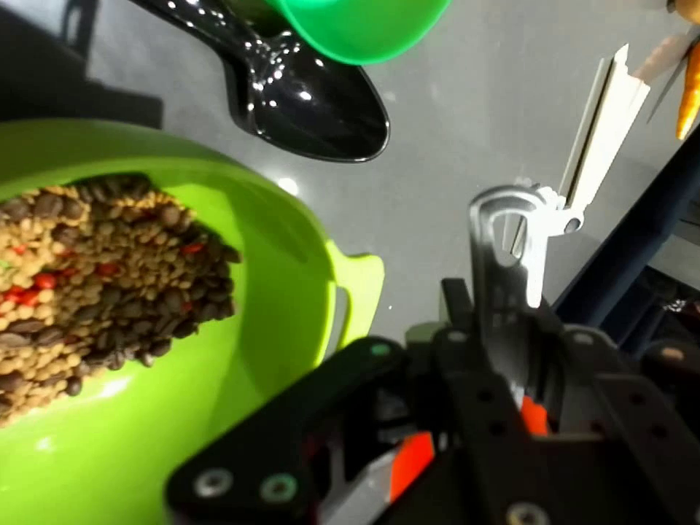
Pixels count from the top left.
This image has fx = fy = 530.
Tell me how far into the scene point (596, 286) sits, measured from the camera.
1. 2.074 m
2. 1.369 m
1
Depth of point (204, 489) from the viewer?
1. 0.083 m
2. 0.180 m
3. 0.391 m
1
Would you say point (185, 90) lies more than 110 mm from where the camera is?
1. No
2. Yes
2
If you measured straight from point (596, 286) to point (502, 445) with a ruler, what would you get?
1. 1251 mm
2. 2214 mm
2
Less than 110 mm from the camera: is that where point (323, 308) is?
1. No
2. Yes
1
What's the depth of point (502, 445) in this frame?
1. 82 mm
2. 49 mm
1
